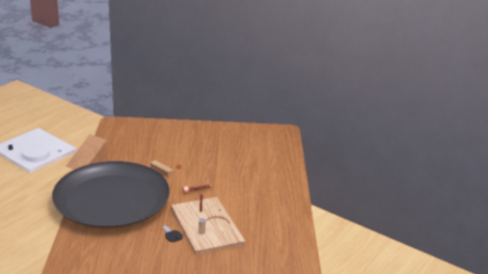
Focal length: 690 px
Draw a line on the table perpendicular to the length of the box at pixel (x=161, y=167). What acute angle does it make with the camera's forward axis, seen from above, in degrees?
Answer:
40
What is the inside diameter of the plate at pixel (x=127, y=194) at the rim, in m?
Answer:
0.208
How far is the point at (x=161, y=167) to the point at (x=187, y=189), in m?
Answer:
0.089
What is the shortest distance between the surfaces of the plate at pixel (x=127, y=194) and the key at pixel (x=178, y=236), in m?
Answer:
0.026
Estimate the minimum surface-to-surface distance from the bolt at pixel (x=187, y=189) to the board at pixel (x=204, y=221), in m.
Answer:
0.034
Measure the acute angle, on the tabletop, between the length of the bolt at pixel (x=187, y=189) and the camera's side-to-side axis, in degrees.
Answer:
22
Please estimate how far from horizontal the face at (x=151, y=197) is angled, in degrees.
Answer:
1
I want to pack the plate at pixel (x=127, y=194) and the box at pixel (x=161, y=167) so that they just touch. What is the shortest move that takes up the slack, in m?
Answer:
0.023
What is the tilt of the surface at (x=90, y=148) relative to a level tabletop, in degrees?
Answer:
27
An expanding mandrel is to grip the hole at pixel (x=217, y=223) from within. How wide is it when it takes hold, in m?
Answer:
0.043
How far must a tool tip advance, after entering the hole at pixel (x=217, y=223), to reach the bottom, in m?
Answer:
0.006
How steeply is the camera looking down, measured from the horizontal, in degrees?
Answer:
29
